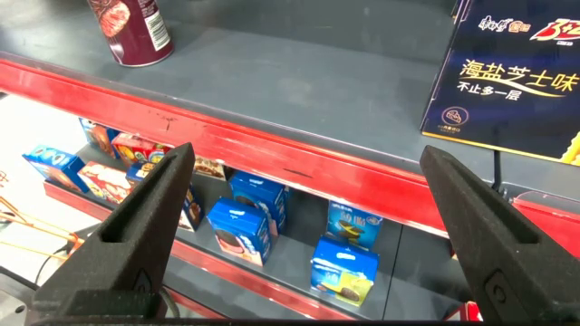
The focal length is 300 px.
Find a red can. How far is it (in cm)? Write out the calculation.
Pixel: (131, 32)
Endpoints: (105, 38), (160, 16)
Apparent span = √((160 − 105)² + (38 − 16)²) = 59 px
Actual span ≈ 6.1 cm
Distance from the camera = focal length × actual span / apparent span = 300 × 6.1 / 59 = 31.0 cm
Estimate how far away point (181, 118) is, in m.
0.276
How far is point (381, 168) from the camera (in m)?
0.223
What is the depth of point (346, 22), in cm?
37.4
